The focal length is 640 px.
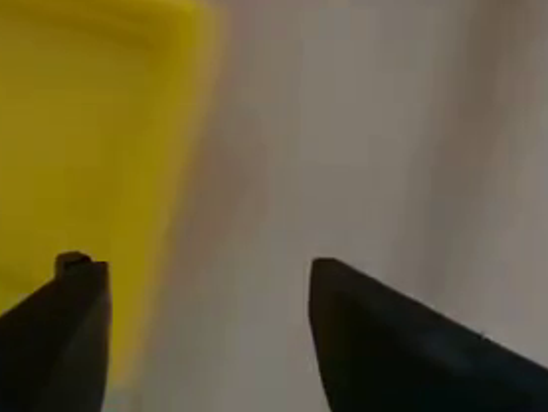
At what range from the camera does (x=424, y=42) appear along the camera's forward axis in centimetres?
24.7

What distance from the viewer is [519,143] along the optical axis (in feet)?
0.838

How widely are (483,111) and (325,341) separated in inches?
6.87

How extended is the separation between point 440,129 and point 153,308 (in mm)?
126

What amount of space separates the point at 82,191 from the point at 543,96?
0.574ft

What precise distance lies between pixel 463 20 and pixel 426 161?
53mm

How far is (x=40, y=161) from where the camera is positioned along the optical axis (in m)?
0.228

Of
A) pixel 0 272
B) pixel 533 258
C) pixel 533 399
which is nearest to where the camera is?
pixel 533 399

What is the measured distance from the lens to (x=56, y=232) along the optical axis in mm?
231

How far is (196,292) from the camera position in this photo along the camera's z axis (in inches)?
9.57

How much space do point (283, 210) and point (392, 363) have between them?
0.538ft

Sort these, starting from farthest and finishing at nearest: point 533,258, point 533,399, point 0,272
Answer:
1. point 533,258
2. point 0,272
3. point 533,399

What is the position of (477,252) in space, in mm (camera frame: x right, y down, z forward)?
(74, 17, 257)

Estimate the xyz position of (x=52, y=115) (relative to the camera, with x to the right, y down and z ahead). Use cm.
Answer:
(-8.2, -3.3, 22.6)

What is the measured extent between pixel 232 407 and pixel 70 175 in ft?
0.354

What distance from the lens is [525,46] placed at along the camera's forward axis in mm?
252

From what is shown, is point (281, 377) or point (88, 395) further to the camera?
point (281, 377)

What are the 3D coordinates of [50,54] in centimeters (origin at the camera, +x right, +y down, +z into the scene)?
(-8.2, -5.5, 22.3)

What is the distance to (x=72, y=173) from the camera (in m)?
0.230

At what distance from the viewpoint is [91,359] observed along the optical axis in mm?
84

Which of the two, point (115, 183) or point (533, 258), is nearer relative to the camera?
point (115, 183)

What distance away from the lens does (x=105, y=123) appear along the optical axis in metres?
0.229

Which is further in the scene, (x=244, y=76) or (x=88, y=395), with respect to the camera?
(x=244, y=76)
